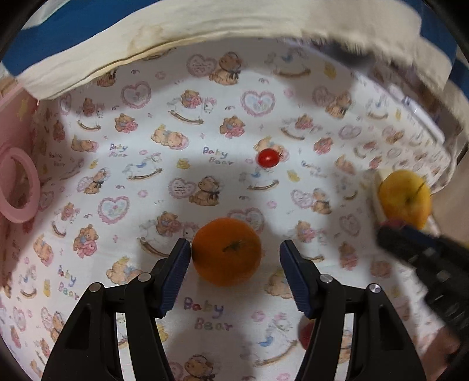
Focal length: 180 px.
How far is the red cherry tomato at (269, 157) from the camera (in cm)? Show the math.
Physical size ≈ 2.8 cm
Opposite edges: (257, 162), (279, 154)
Apparent size = √((279 − 257)² + (162 − 154)²) = 23 px
Depth = focal length × physical size ÷ apparent size = 180 × 2.8 ÷ 23 = 21.9 cm
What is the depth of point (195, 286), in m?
0.124
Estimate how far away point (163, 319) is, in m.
0.103
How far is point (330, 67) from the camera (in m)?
0.131
